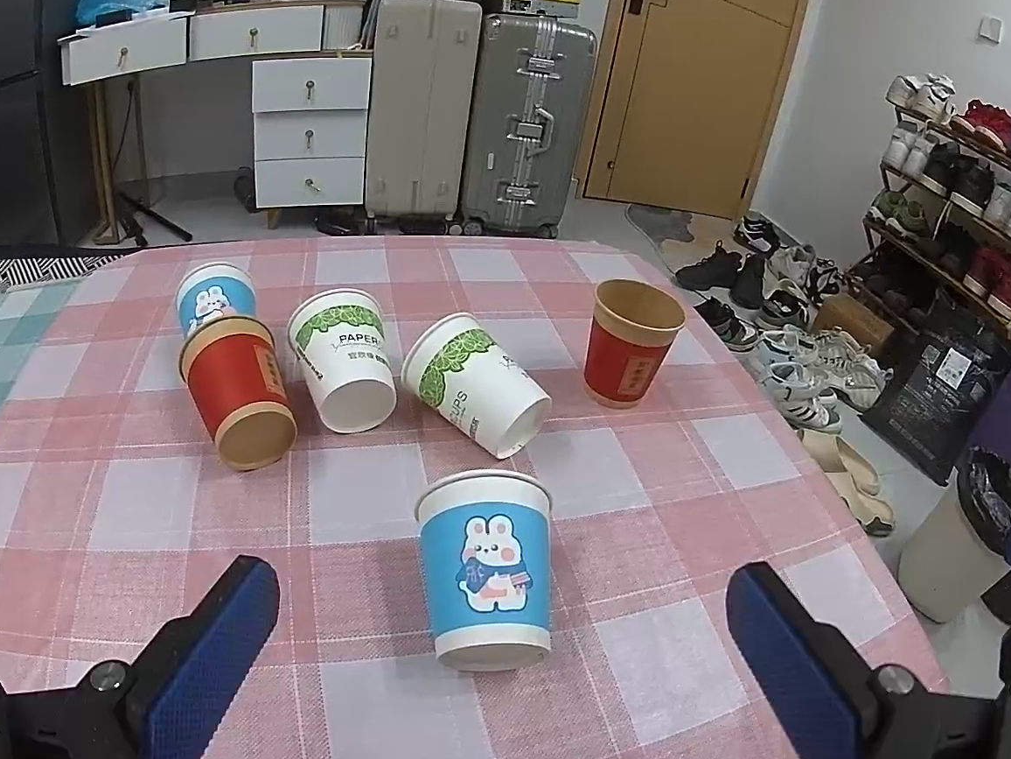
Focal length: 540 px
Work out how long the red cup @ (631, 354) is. approximately 10 cm
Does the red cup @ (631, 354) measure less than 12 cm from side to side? yes
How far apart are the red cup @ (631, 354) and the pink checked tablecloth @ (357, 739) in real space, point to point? approximately 31 cm
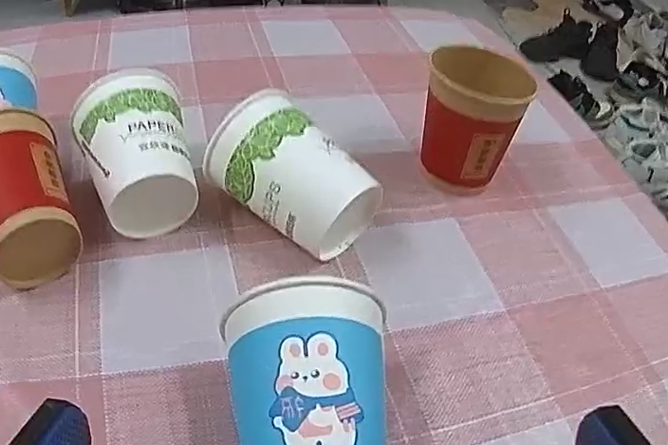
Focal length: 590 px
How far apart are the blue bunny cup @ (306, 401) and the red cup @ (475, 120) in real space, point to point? approximately 22 cm
